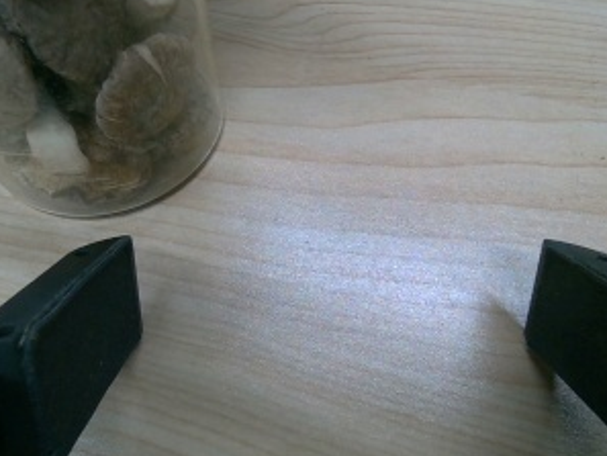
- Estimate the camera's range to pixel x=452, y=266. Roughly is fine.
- 11 centimeters.
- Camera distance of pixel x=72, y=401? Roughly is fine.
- 6 centimeters.
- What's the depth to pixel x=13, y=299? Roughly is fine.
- 6 centimeters.
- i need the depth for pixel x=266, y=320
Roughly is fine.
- 10 centimeters.
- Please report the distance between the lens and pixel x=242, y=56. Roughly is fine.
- 14 centimeters.
